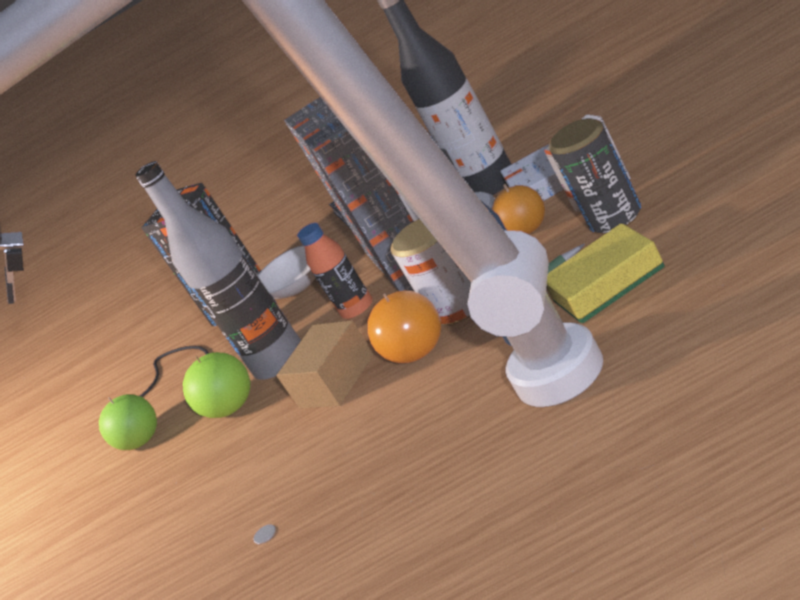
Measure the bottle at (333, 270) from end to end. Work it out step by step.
Real size ≈ 13.1 cm
Edges: (305, 226), (360, 313)
Size in pixels = √((360 − 305)² + (313 − 226)²) = 103 px
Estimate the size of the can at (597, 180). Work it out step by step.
Real size ≈ 12.6 cm
Edges: (570, 124), (619, 224)
Size in pixels = √((619 − 570)² + (224 − 124)²) = 111 px
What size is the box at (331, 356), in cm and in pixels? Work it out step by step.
Real size ≈ 11.5 cm
Edges: (297, 405), (354, 325)
Size in pixels = √((354 − 297)² + (405 − 325)²) = 98 px
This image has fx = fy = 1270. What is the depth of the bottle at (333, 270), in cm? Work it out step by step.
Depth = focal length × real size ÷ size in pixels = 1270 × 13.1 ÷ 103 = 161.5 cm
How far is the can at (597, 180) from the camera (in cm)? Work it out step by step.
Depth = focal length × real size ÷ size in pixels = 1270 × 12.6 ÷ 111 = 144.2 cm
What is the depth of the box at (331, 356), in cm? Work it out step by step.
Depth = focal length × real size ÷ size in pixels = 1270 × 11.5 ÷ 98 = 149.0 cm
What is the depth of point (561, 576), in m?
1.061
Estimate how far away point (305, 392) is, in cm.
146.0
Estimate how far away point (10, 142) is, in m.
3.254
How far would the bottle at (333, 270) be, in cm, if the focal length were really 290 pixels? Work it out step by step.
Depth = focal length × real size ÷ size in pixels = 290 × 13.1 ÷ 103 = 36.9 cm
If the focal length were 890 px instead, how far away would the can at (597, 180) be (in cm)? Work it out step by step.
Depth = focal length × real size ÷ size in pixels = 890 × 12.6 ÷ 111 = 101.0 cm
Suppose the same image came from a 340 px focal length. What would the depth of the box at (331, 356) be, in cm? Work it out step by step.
Depth = focal length × real size ÷ size in pixels = 340 × 11.5 ÷ 98 = 39.9 cm
